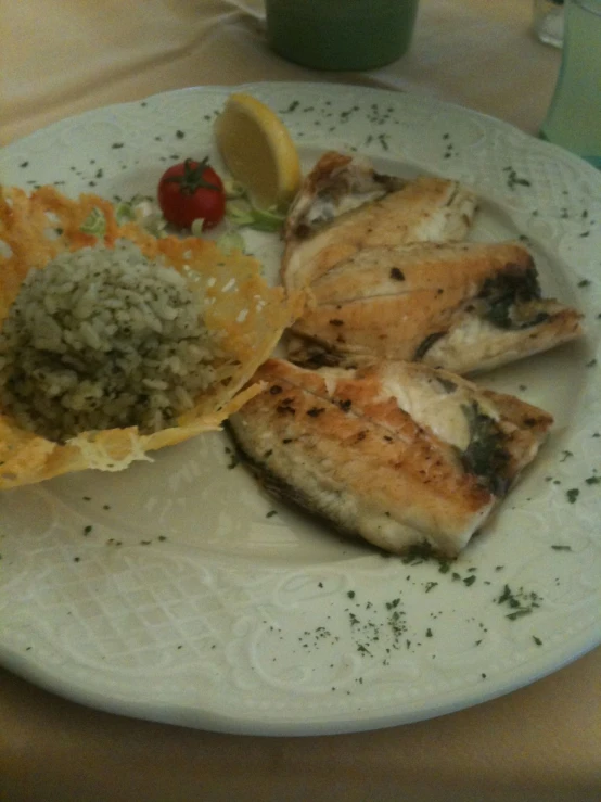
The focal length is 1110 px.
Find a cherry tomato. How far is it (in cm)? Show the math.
Location: (191, 194)
Edge pixels: (163, 174), (222, 216)
Size in pixels = √((222 - 163)² + (216 - 174)²) = 72 px
Physical size ≈ 3.2 cm
Depth = focal length · physical size / size in pixels = 1110 · 3.2 / 72 = 49.3 cm
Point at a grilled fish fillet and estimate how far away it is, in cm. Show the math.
Location: (387, 448)
Edge pixels: (229, 424), (524, 466)
Size in pixels = √((524 - 229)² + (466 - 424)²) = 298 px
Physical size ≈ 10.4 cm
Depth = focal length · physical size / size in pixels = 1110 · 10.4 / 298 = 38.7 cm
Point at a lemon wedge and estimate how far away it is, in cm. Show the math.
Location: (258, 151)
Edge pixels: (230, 94), (284, 204)
Size in pixels = √((284 - 230)² + (204 - 94)²) = 123 px
Physical size ≈ 5.4 cm
Depth = focal length · physical size / size in pixels = 1110 · 5.4 / 123 = 48.7 cm
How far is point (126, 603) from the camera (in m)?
0.350
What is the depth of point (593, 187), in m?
0.475
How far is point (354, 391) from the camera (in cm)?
39.9
